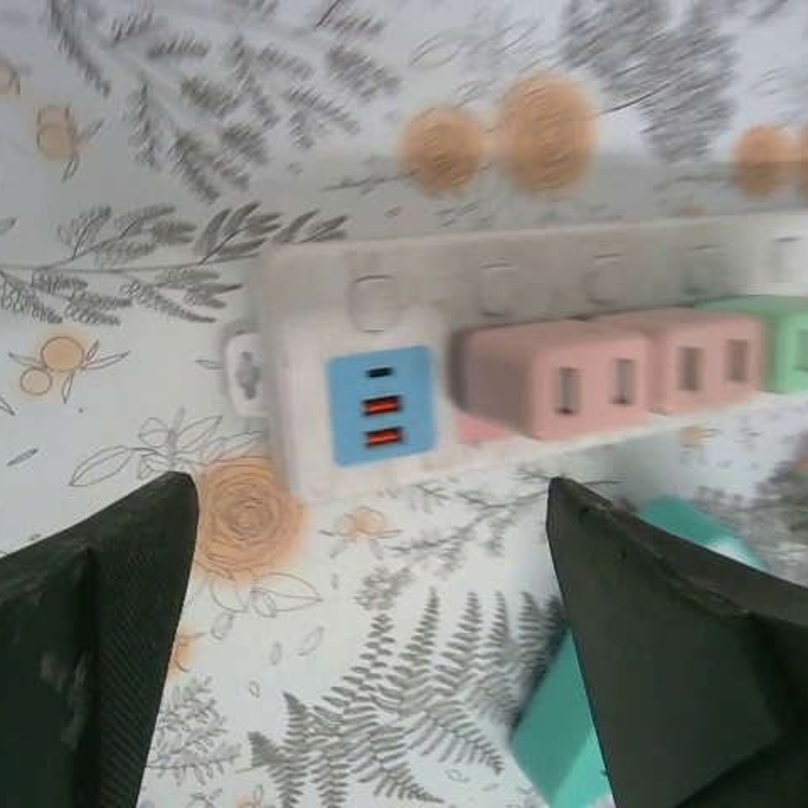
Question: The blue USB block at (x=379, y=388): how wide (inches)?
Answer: Around 1.3 in, I'd say.

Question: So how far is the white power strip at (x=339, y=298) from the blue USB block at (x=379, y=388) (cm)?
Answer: Just about 3.0 cm.

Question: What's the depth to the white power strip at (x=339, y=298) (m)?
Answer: It's 0.191 m away.

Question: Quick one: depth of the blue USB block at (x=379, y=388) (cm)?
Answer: About 20.1 cm from the camera.

